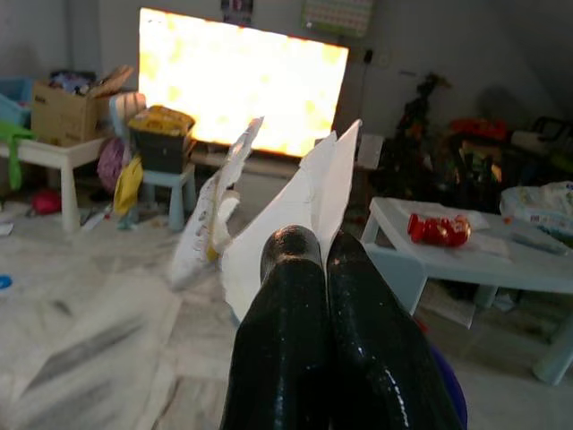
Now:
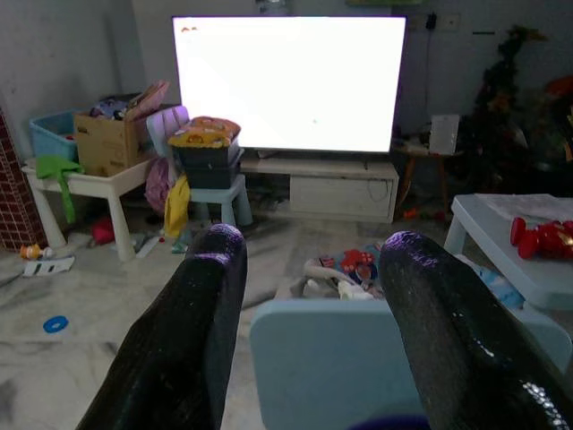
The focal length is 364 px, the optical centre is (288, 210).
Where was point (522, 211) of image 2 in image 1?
[418, 212]
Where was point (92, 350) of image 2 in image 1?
[41, 307]
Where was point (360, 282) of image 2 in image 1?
hidden
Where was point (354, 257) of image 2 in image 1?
hidden
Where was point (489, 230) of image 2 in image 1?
[394, 223]
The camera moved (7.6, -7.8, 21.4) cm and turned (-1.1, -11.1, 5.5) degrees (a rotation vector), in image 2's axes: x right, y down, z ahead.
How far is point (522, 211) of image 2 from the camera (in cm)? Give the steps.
Match in image 1: (418, 212)
Lens distortion: small
Corrected for the turn = (418, 212) rotated by (1.1, 11.1, -5.5) degrees = (504, 188)
Disparity in y = 188 - 211 = -23 px
Pixels from centre = 188 - 210 = -22 px
Depth = (focal length * move down - pixels from centre * move ahead) / disparity = (364 * (-7.8) - (-22) * 21.4) / (-23) = (-2839.2 - (-470.8)) / (-23) = -2368.4 / (-23) = 103.0 cm
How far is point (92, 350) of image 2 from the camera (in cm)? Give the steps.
Match in image 1: (41, 307)
Lens distortion: small
Corrected for the turn = (41, 307) rotated by (1.1, 11.1, -5.5) degrees = (143, 308)
Disparity in x = 143 - 92 = 51 px
Pixels from centre = 143 - 288 = -145 px
Depth = (focal length * move right - pixels from centre * move ahead) / disparity = (364 * 7.6 - (-145) * 21.4) / 51 = (2766.4 - (-3103)) / 51 = 5869.4 / 51 = 115.1 cm
